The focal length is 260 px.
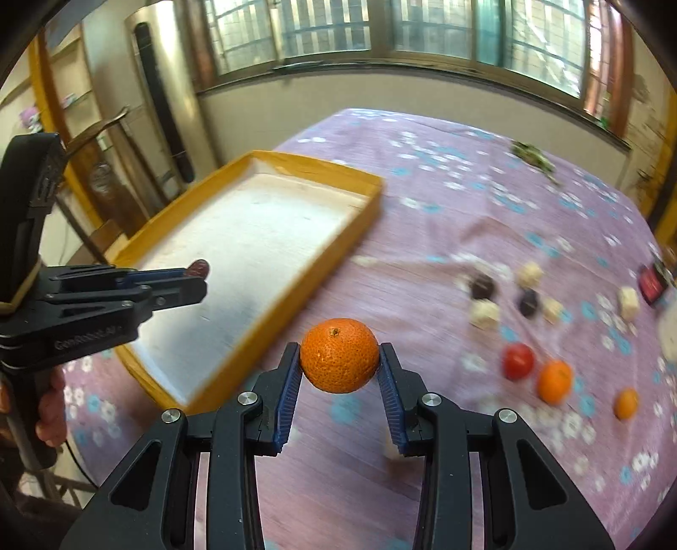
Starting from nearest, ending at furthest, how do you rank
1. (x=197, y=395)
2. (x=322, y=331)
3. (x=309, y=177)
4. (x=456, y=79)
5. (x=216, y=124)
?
1. (x=322, y=331)
2. (x=197, y=395)
3. (x=309, y=177)
4. (x=456, y=79)
5. (x=216, y=124)

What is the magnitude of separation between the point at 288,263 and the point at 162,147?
1902 millimetres

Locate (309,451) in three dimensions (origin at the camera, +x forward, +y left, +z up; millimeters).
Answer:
(153, 19, -118)

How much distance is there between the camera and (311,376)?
0.346 ft

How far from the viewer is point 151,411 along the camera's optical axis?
170mm

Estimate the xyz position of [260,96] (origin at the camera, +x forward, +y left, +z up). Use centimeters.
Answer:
(128.4, 47.6, 117.3)

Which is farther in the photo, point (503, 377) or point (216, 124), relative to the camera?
point (216, 124)

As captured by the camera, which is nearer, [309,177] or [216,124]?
[309,177]

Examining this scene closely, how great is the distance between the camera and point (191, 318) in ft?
0.74

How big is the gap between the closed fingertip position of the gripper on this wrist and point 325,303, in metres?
0.10

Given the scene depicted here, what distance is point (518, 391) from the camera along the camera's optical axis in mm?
158

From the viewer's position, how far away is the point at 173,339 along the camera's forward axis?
0.697 ft

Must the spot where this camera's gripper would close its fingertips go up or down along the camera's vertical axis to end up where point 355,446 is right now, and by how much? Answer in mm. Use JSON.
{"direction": "down", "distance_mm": 77}

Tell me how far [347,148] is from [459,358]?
405 mm

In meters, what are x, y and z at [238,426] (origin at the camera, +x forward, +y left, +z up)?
(0.062, 0.028, -0.041)

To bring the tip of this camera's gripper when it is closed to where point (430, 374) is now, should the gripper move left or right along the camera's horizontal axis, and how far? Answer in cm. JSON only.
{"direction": "right", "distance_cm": 7.1}

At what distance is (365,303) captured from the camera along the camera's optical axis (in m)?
0.23

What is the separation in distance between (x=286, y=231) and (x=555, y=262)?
1.077ft

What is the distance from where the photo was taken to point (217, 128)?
1598 mm

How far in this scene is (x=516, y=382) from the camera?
0.16 metres

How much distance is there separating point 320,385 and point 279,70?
1.58 m

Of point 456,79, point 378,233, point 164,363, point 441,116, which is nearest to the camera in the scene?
point 164,363

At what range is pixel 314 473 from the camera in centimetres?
14.2

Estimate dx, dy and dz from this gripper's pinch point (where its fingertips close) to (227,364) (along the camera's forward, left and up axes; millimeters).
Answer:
(31, 75, -20)

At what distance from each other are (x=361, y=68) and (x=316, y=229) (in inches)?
48.09

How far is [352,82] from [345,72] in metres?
0.07

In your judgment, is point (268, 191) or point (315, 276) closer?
point (315, 276)
